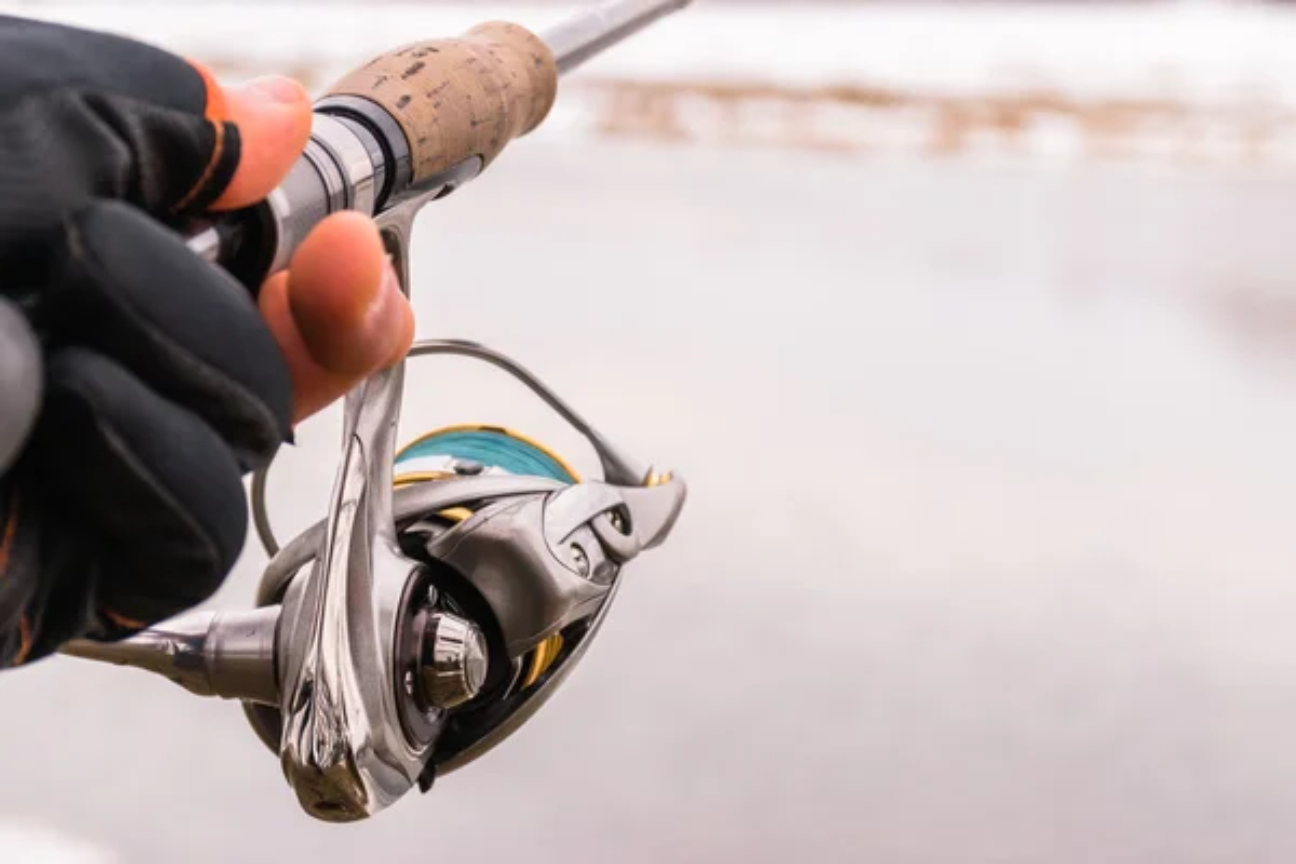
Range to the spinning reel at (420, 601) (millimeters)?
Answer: 415 millimeters
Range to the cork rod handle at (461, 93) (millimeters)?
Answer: 414 millimeters
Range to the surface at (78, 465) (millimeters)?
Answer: 302 millimeters
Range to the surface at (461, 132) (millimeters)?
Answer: 410 millimeters
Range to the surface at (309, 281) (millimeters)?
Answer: 321 millimeters
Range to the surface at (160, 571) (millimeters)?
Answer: 314 millimeters
